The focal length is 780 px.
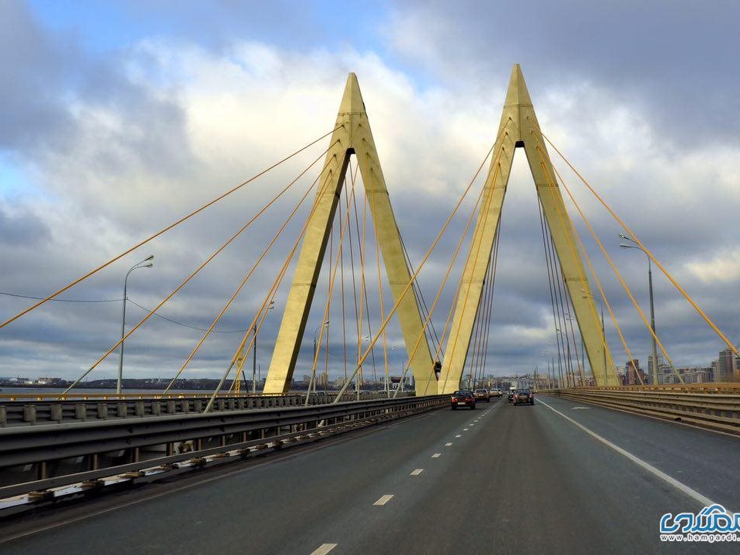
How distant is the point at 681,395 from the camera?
95.4 ft

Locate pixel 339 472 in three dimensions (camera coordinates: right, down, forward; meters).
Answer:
(-0.50, 3.19, 12.69)

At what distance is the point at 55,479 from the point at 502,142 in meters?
47.0

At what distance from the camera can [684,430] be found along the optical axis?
2311 centimetres

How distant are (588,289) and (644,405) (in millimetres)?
14622

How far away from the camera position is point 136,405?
91.2 feet

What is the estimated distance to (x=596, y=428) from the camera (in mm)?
24324

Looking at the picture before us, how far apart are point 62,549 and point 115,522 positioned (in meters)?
1.43

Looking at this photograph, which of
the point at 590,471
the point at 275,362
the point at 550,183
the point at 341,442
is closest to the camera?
the point at 590,471

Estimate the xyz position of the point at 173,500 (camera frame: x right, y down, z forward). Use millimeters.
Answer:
(-2471, 2801, 9634)

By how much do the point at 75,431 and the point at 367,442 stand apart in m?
10.9

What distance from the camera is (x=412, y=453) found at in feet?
53.7

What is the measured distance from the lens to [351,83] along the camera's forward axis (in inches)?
1719

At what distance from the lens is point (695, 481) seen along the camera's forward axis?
36.9 feet

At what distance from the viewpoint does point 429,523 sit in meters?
7.91

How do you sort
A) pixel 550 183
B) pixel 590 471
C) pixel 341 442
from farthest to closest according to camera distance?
pixel 550 183 > pixel 341 442 > pixel 590 471

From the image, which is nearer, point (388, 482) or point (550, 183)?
point (388, 482)

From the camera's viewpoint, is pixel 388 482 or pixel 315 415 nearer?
pixel 388 482

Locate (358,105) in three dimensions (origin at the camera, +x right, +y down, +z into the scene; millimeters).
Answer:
(-632, -9504, 43134)

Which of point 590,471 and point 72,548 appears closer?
point 72,548

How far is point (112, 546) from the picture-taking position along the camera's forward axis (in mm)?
6880

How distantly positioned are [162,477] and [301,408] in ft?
28.8

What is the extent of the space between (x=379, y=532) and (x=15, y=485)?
4.27 m
